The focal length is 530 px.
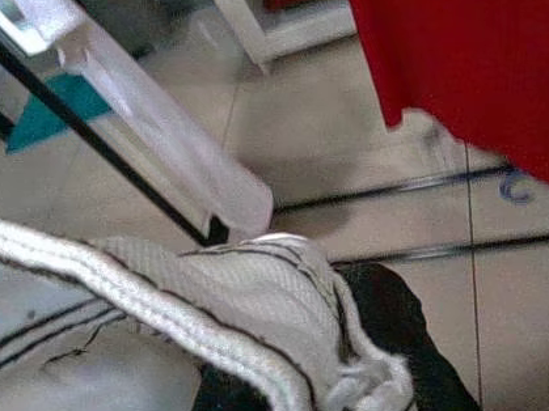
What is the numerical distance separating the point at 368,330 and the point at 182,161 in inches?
24.56

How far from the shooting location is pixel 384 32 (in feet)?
2.146

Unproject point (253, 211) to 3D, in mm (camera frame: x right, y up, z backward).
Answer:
(-31, -10, -776)

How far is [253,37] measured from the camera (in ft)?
4.020

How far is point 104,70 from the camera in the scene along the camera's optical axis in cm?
54.9

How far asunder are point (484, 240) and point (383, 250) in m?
0.162

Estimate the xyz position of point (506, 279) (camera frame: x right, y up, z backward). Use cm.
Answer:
(34.9, -11.2, -78.3)

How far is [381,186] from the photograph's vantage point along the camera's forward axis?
0.963m

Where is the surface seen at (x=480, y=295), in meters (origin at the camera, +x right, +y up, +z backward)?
(0.311, -0.137, -0.787)

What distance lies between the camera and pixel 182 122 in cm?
63.7

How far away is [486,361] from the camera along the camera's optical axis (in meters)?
0.734

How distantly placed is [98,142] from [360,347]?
31.83 inches

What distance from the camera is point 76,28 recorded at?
1.607 feet

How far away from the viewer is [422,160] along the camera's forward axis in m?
0.948

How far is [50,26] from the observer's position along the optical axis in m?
0.457
